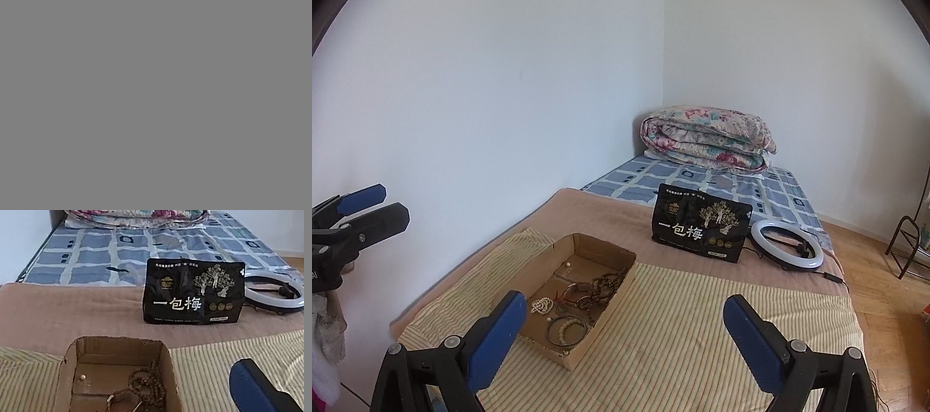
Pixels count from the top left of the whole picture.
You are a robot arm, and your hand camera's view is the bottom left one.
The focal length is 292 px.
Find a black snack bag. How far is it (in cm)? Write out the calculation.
Pixel: (193, 298)
Edges: (193, 324), (194, 259)
Span in pixels = sqrt((194 - 193)^2 + (324 - 259)^2) = 65 px
Real span ≈ 15.0 cm
Depth = focal length * real span / span in pixels = 292 * 15.0 / 65 = 67.4 cm
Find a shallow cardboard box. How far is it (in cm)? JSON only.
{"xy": [61, 394], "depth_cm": 40.9}
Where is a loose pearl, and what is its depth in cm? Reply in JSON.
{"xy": [83, 377], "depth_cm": 48.9}
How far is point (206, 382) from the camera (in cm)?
48.5
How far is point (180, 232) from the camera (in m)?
1.336
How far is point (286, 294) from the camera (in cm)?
74.0
